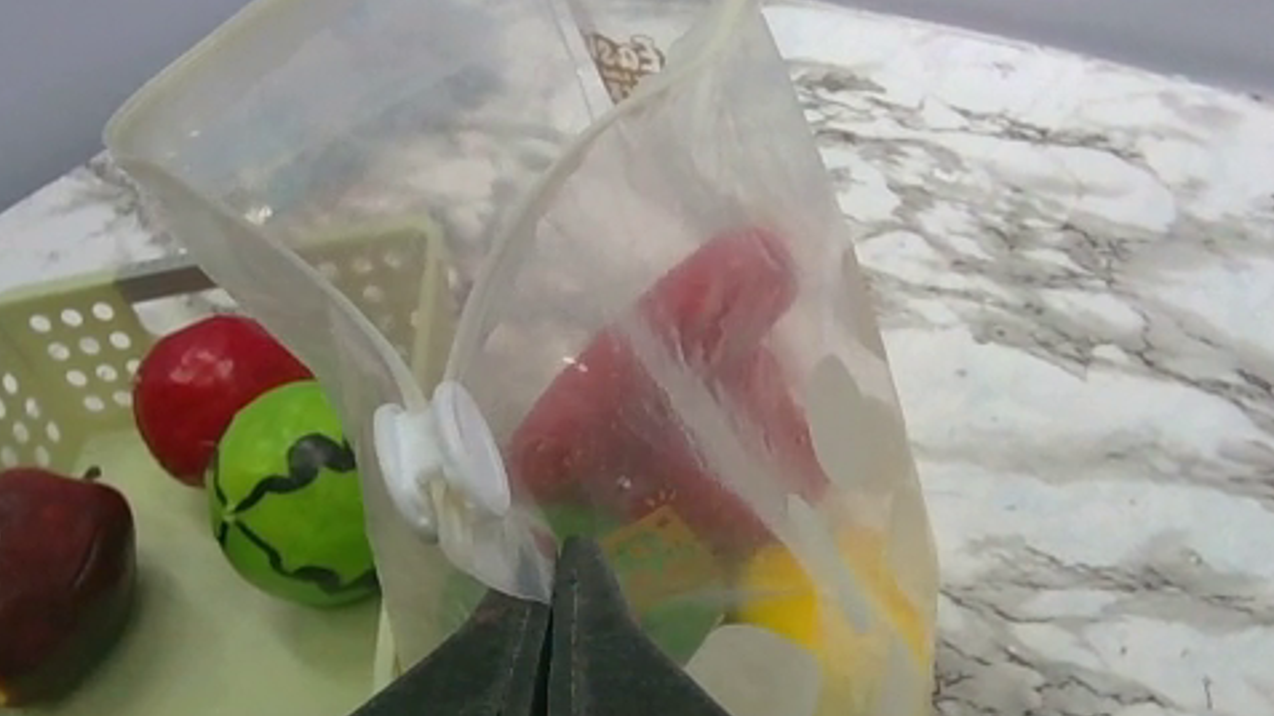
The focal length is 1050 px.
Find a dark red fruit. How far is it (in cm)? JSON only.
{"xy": [25, 565], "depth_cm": 35.9}
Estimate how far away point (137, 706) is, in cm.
38.5
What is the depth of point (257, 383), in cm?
40.8
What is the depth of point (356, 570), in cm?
36.1
